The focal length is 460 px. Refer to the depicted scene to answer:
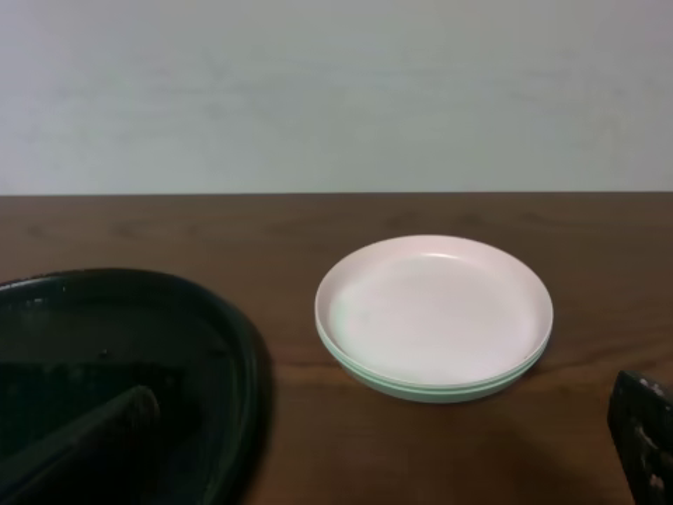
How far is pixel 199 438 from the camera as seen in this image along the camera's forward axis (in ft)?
0.966

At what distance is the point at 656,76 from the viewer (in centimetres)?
50.4

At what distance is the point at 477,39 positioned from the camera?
0.507m

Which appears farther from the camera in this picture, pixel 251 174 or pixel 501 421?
pixel 251 174

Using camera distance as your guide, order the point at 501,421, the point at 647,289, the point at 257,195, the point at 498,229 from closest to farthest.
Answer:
the point at 501,421 < the point at 647,289 < the point at 498,229 < the point at 257,195

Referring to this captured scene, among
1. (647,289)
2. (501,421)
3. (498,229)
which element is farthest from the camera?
(498,229)

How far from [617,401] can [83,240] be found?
1.915 ft

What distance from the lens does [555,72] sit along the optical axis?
51.5 cm

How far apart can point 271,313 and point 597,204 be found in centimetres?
43.0

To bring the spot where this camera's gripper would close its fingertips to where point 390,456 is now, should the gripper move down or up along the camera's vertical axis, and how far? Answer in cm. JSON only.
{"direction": "down", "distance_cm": 9.0}

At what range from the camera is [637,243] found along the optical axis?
1.526ft

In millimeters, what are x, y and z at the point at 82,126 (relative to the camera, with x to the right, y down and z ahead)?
(-329, -163, 613)

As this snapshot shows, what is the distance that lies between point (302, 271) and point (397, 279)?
102 millimetres

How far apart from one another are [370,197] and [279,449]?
387mm

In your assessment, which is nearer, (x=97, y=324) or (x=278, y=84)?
(x=97, y=324)

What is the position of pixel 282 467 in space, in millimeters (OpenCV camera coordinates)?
(-32, 129, 275)

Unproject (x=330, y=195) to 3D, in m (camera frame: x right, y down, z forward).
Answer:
(-0.007, -0.077, 0.621)

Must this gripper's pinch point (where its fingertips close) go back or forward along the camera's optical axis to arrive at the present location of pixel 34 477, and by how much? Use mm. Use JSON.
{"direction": "back", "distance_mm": 22}

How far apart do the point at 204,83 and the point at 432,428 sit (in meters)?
0.479

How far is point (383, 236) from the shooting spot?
514 millimetres

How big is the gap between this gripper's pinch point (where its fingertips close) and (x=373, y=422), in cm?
21.8

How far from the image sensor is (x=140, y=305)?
41.7 cm

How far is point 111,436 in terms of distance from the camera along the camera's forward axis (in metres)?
0.088

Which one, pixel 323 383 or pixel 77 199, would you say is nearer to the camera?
pixel 323 383

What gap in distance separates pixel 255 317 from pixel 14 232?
37.6 centimetres

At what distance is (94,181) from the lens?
0.657 m

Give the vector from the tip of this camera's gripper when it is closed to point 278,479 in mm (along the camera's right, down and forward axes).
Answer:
(-41, 98, 174)
